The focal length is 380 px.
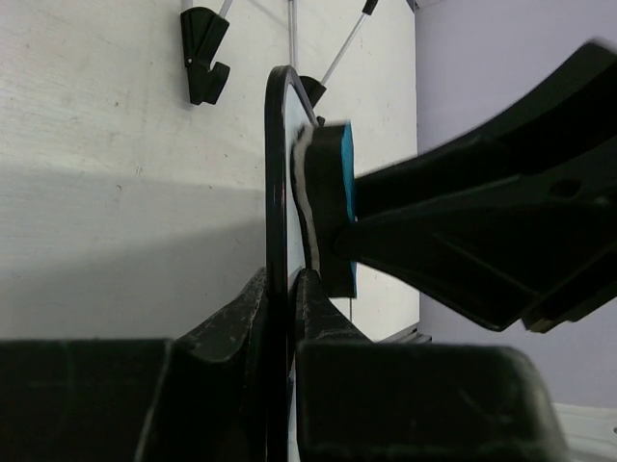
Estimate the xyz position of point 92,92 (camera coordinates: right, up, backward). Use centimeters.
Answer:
(-13.2, 9.0, -23.7)

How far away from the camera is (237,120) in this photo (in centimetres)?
34.8

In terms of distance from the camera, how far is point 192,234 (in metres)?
0.302

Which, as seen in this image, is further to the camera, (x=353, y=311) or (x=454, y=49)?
(x=454, y=49)

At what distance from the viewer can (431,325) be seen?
2.736ft

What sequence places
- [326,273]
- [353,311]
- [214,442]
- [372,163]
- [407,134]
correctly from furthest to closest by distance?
[407,134] → [372,163] → [353,311] → [326,273] → [214,442]

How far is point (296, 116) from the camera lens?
0.447 ft

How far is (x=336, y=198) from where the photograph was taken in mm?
135

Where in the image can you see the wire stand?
(204, 43)

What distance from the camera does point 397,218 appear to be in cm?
13.9

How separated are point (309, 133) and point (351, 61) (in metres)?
0.467

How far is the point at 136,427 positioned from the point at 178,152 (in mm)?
284

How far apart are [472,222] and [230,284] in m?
0.242

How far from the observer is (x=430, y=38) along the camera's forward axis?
33.20 inches

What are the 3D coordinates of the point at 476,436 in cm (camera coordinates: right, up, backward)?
(1.3, -1.5, -2.8)

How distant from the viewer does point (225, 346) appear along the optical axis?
0.240 ft

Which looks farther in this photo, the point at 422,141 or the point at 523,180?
the point at 422,141

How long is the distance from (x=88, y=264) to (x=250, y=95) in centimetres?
21.6
